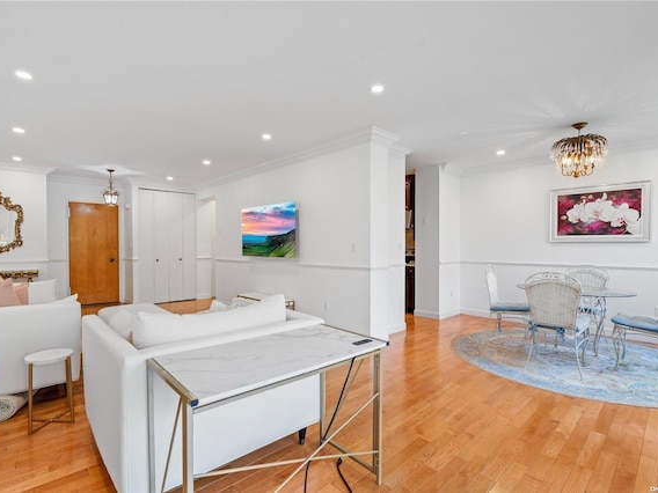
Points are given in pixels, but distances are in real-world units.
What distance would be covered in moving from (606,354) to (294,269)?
3824 mm

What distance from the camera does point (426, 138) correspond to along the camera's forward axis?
14.0 feet

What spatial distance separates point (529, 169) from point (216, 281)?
5.88 m

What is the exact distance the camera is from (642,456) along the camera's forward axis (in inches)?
81.5

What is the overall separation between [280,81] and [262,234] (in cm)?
300

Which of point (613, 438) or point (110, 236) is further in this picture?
point (110, 236)

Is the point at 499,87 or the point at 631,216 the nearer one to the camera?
the point at 499,87

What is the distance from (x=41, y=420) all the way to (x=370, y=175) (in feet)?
11.8

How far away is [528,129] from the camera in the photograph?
394cm

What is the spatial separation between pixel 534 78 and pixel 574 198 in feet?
9.48

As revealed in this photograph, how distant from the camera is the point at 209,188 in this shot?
7.12 m

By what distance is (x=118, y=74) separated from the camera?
2.62 metres

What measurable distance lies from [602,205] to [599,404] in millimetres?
3088

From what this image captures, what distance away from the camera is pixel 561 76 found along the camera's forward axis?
8.93 ft

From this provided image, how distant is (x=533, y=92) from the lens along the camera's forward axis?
2987mm

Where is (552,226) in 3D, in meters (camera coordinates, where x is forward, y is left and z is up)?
(5.10, -3.20, 0.29)

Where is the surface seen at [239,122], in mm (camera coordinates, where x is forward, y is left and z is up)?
(3681, 958, 1323)

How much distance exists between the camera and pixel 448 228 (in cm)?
588

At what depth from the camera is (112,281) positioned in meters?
7.18

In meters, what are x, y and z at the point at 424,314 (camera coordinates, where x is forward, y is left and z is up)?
(5.78, -1.57, -1.12)

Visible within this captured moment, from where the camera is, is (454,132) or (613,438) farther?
(454,132)

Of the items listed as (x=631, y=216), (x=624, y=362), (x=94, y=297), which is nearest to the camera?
(x=624, y=362)

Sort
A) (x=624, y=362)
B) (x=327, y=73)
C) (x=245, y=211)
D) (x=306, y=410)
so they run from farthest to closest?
(x=245, y=211)
(x=624, y=362)
(x=327, y=73)
(x=306, y=410)
